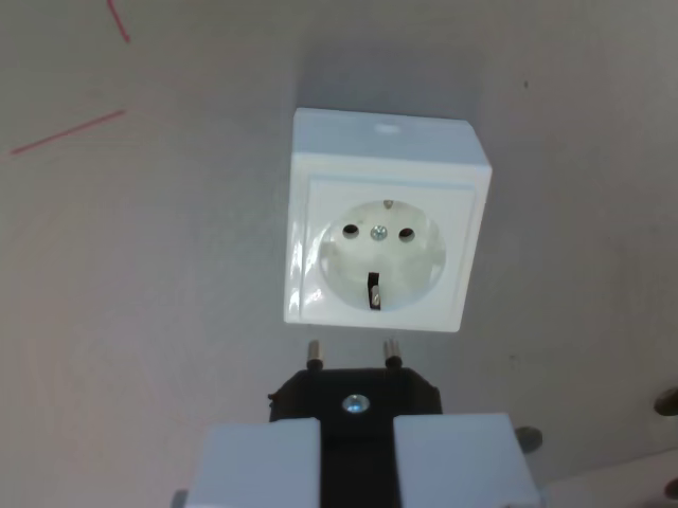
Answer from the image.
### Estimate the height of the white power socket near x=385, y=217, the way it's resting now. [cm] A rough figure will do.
5 cm.

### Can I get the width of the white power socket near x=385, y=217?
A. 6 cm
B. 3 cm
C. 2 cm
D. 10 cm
A. 6 cm

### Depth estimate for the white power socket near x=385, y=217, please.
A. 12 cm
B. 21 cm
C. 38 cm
B. 21 cm

